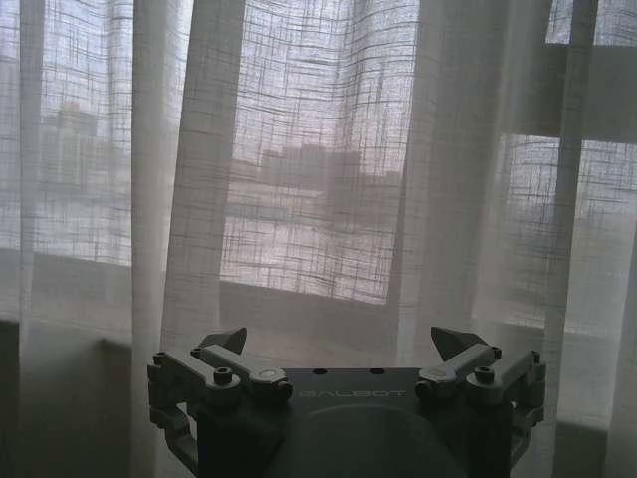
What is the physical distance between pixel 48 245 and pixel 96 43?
296mm

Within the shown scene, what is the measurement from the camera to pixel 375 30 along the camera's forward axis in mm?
433

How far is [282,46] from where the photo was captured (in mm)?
468

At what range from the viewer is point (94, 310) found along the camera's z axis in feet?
1.931

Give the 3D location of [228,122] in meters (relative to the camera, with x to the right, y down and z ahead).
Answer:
(-0.106, -0.142, 0.456)

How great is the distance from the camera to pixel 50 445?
591mm

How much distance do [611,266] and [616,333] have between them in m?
0.083

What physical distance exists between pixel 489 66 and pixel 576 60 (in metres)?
0.094

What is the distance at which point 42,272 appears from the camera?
1.871 feet

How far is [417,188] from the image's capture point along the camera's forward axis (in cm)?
43.4

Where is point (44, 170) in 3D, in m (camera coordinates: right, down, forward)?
(-0.386, -0.105, 0.548)

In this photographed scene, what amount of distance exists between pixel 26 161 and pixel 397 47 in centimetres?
51.4

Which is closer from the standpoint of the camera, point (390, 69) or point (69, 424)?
point (390, 69)

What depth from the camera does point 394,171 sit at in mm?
433

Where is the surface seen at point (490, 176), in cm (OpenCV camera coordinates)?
(20.8, -8.4, 47.7)

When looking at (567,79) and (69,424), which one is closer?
(567,79)

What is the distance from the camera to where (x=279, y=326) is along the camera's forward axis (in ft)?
1.605

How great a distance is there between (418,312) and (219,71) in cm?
36.1

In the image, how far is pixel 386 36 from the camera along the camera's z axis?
42.6 cm

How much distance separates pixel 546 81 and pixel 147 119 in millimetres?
472
